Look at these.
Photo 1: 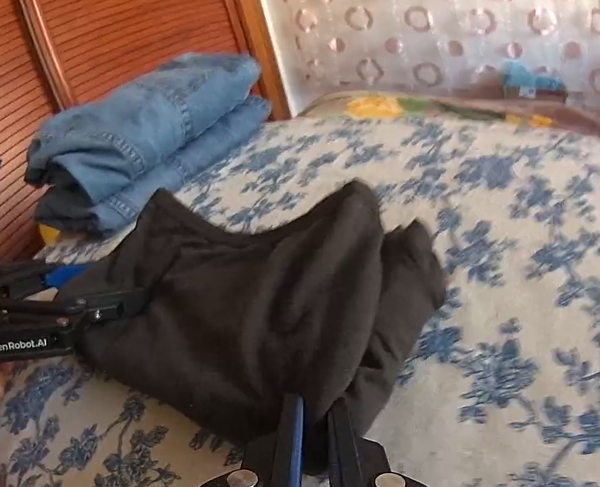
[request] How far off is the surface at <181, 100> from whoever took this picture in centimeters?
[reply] About 37.0 centimeters
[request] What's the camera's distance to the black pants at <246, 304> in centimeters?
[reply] About 16.6 centimeters
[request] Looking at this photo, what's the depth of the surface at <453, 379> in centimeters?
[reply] About 15.0 centimeters
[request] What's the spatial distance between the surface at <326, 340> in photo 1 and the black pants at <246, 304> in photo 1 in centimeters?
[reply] About 4.3 centimeters
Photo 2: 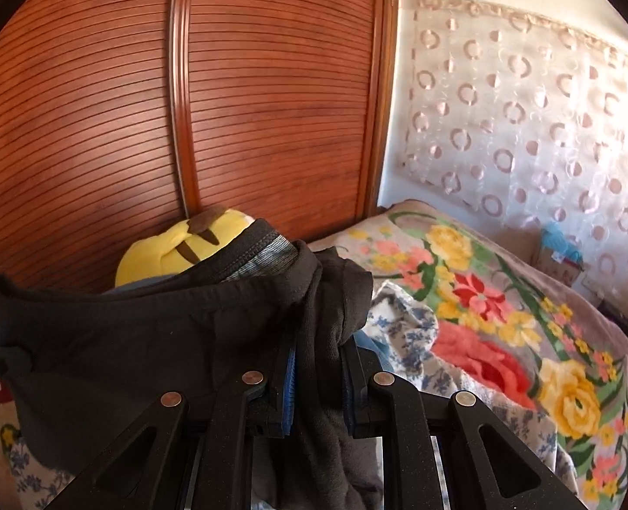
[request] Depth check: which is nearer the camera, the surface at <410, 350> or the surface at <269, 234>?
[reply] The surface at <269, 234>
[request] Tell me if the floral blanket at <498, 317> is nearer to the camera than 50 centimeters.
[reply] No
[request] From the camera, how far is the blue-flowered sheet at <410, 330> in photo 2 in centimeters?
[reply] About 57.7 centimeters
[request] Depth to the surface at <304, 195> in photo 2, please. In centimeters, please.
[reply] About 88.9 centimeters
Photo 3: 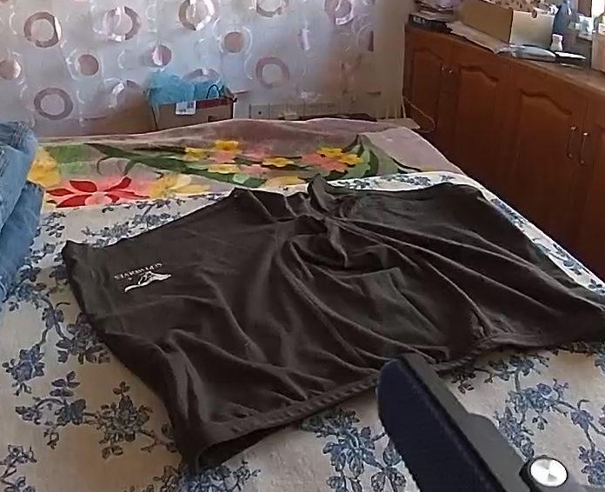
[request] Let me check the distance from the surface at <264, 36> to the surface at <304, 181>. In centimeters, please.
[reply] About 110.3 centimeters
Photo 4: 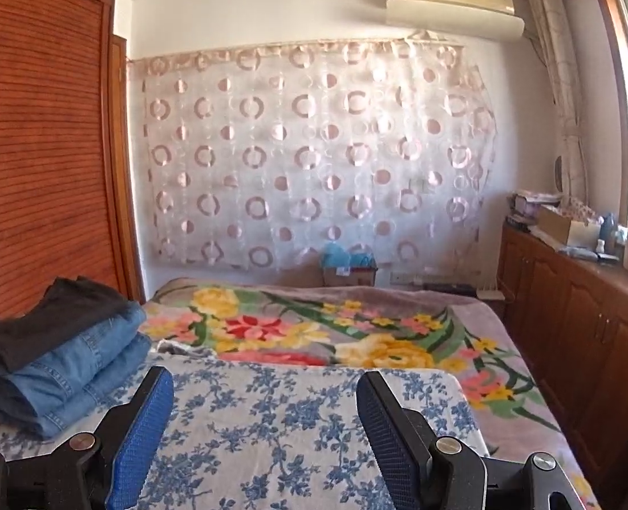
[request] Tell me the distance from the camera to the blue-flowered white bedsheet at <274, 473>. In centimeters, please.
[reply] About 32.6 centimeters
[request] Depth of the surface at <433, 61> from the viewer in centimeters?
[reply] About 185.6 centimeters
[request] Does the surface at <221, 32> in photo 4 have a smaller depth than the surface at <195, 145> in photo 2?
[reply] No
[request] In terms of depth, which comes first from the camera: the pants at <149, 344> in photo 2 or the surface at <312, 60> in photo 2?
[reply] The pants at <149, 344> in photo 2
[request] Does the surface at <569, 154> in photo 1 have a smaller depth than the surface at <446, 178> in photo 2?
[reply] Yes
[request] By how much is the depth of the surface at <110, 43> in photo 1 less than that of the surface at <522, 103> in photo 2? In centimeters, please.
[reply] 19.4 centimeters
